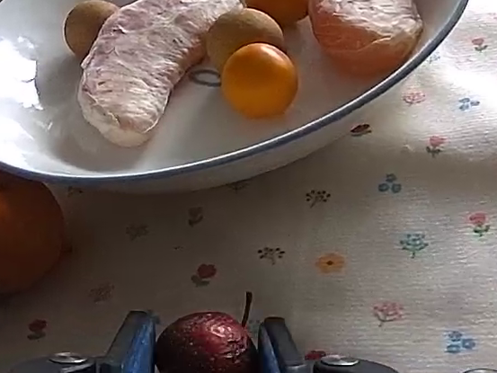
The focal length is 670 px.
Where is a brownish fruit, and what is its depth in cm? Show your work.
Location: (89, 15)
Edges: (68, 47), (100, 0)
Apparent size = sqrt((100 - 68)**2 + (47 - 0)**2) = 57 px
Physical size ~ 2.5 cm
Depth = focal length * physical size / apparent size = 670 * 2.5 / 57 = 29.4 cm
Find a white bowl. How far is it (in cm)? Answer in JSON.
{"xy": [13, 84], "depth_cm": 27.3}
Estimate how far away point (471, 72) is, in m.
0.227
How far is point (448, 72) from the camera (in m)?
0.231
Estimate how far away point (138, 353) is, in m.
0.115
